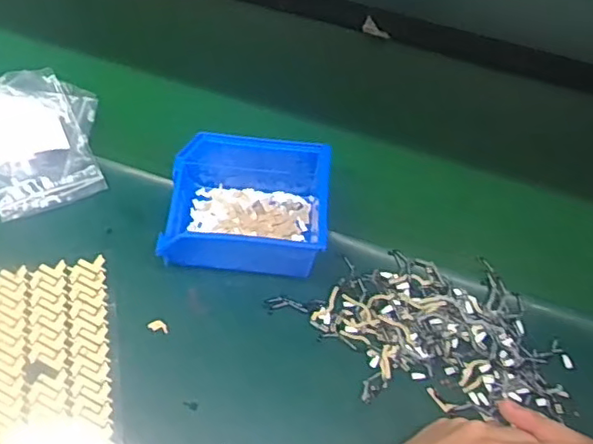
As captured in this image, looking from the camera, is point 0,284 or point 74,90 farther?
point 74,90

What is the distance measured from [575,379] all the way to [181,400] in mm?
327

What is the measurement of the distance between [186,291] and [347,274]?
0.143 metres

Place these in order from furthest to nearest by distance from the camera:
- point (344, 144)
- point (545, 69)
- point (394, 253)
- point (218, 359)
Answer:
point (545, 69), point (344, 144), point (394, 253), point (218, 359)

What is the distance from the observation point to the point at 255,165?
571 mm

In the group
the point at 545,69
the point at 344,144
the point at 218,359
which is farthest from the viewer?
the point at 545,69

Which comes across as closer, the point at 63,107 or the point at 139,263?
the point at 139,263

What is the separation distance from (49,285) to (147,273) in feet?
0.278

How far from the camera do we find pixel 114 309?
1.698ft

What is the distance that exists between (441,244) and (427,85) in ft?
0.894

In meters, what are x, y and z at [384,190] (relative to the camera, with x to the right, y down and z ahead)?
(0.087, -0.032, 0.617)

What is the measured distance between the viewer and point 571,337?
1.754ft

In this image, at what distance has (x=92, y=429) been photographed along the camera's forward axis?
46.8cm

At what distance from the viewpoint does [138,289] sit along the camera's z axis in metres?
0.529

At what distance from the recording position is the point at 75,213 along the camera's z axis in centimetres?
56.5

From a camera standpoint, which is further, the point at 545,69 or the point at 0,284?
the point at 545,69

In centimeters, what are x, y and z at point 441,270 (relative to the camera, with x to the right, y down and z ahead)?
(13.0, 4.4, 56.5)

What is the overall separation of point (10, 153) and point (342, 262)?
33.1 centimetres

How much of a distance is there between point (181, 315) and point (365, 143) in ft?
0.842

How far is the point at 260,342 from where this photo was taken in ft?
1.704

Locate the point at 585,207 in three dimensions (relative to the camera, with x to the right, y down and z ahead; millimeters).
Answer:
(289, -14, 636)

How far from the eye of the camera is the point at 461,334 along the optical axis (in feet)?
1.757

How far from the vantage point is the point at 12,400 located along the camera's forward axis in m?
0.472
